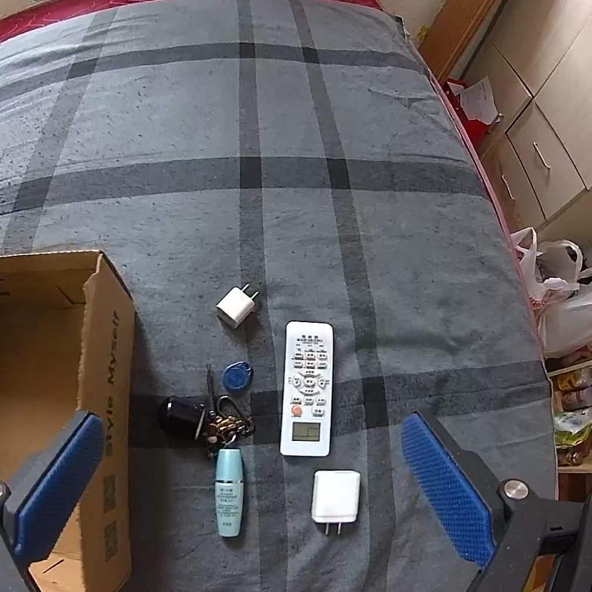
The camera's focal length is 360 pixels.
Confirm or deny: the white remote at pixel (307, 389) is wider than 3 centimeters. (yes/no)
yes
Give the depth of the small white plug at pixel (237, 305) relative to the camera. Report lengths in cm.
approximately 36.5 centimeters
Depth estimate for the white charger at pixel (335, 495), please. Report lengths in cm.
approximately 30.6 centimeters
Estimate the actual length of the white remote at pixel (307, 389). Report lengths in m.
approximately 0.135 meters
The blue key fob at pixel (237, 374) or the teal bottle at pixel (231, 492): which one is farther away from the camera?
the blue key fob
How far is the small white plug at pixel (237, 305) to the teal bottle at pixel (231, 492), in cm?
approximately 18.3 centimeters
